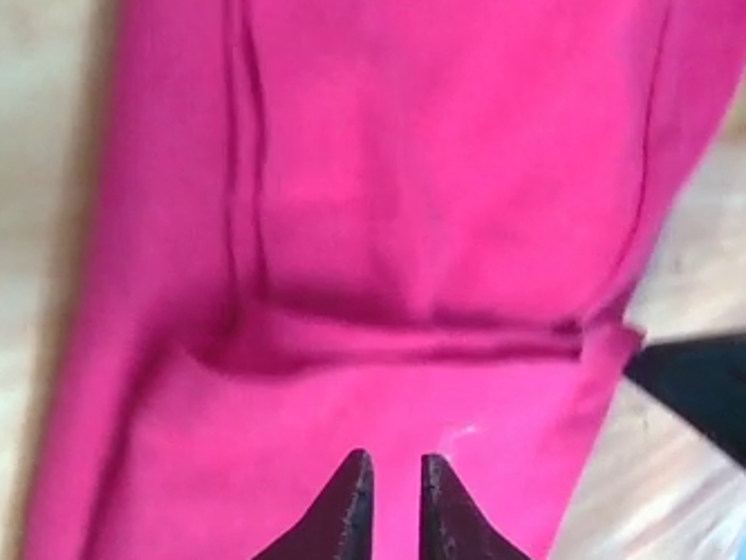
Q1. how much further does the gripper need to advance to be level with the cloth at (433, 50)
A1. 9.9 cm in the pointing direction.

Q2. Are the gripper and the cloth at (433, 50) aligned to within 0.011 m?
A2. no

